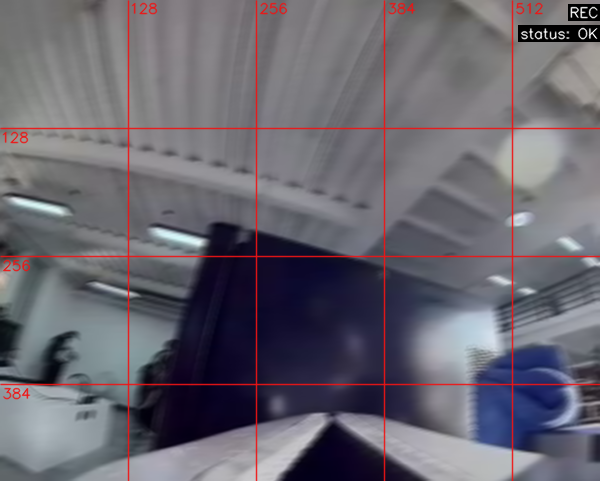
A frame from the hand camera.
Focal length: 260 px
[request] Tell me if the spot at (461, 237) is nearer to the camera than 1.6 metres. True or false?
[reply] false
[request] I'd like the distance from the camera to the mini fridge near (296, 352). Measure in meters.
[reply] roughly 0.22 metres
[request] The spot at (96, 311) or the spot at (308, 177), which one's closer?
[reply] the spot at (308, 177)
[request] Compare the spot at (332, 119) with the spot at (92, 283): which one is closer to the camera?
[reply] the spot at (332, 119)
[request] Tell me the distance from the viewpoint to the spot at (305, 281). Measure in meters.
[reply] roughly 0.26 metres
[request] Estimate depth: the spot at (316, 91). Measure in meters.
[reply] roughly 1.76 metres
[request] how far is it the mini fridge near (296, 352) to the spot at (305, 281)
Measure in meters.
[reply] roughly 0.07 metres
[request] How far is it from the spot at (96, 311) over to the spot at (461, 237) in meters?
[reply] roughly 7.01 metres
